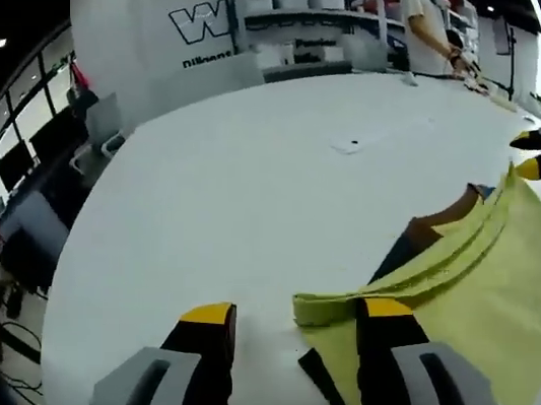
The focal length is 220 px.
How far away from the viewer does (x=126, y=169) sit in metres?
0.372

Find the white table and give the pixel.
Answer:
(261, 195)

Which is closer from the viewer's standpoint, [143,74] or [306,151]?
[306,151]

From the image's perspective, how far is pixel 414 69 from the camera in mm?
922

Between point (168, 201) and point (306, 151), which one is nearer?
point (168, 201)

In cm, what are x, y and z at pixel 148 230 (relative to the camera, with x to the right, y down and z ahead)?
(-14.0, 3.2, 21.6)

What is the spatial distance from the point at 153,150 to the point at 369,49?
7.331 feet

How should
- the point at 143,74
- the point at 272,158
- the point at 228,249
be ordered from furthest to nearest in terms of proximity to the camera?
the point at 143,74, the point at 272,158, the point at 228,249

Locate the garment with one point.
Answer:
[484, 276]

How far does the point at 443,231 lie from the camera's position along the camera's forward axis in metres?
0.142

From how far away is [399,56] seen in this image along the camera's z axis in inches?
72.57

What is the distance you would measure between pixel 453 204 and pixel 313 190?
15.6 cm

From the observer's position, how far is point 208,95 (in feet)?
2.584

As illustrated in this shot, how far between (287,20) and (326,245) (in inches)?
105.10

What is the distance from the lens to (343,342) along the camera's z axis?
103mm

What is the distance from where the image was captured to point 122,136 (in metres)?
1.345

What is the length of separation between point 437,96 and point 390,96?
0.239 m

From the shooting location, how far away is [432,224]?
15.2 cm

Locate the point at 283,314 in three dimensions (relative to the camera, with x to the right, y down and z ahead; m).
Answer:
(0.008, 0.075, 0.131)
